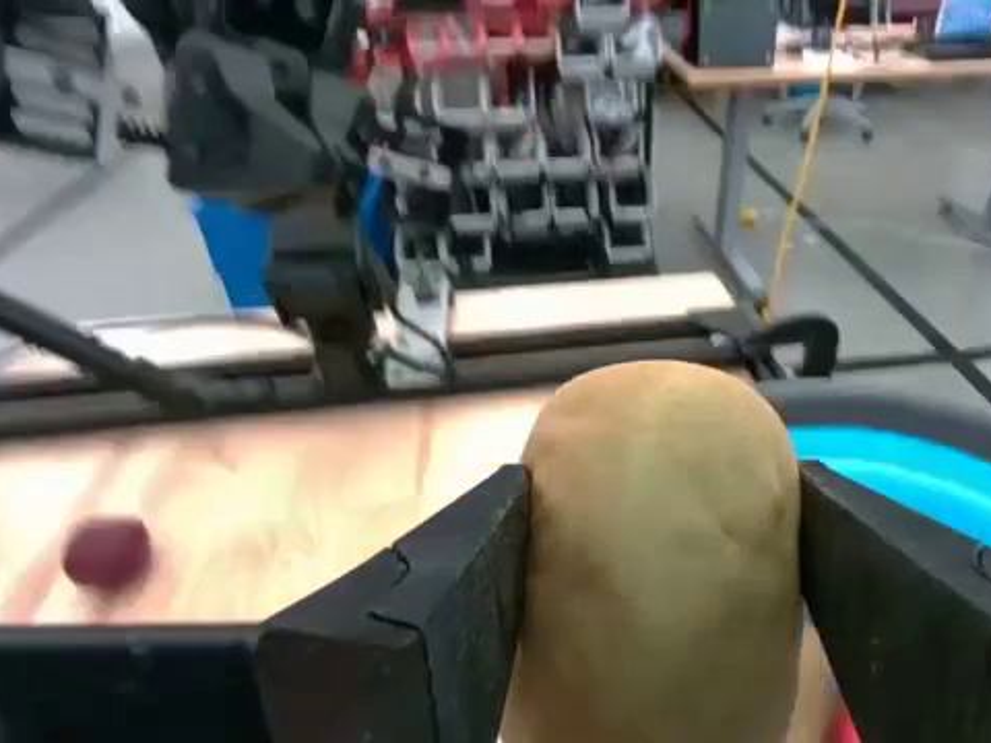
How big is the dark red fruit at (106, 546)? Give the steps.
Actual span: about 4.4 cm
Edges: (106, 519), (106, 589)
Span in pixels = 589 - 519 = 70 px
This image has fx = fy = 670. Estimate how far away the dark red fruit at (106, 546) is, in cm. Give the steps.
Distance = focal length * actual span / span in pixels = 670 * 4.4 / 70 = 42.1 cm
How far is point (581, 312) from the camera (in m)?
0.692
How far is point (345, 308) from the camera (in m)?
0.537
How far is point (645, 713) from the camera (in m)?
0.087
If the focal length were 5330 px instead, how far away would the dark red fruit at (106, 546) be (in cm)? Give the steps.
Distance = focal length * actual span / span in pixels = 5330 * 4.4 / 70 = 335.0 cm
